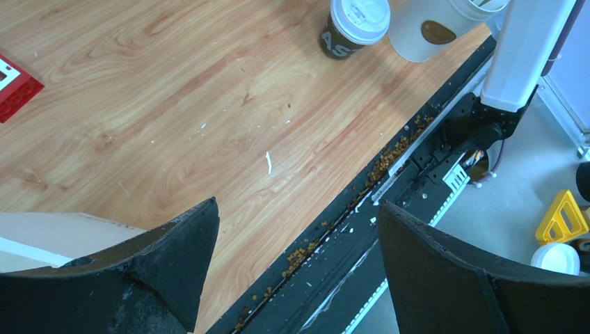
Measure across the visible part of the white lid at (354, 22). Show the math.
True size ≈ 7.8 cm
Edge pixels: (334, 22), (389, 22)
Size in the image = 389 - 334 = 55 px
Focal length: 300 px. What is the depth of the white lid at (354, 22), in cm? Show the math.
Distance = focal length * true size / size in the image = 300 * 7.8 / 55 = 42.5 cm
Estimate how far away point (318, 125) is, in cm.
48.2
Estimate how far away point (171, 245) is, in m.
0.092
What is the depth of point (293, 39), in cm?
48.7
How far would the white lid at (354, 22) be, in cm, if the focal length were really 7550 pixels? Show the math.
Distance = focal length * true size / size in the image = 7550 * 7.8 / 55 = 1070.7 cm
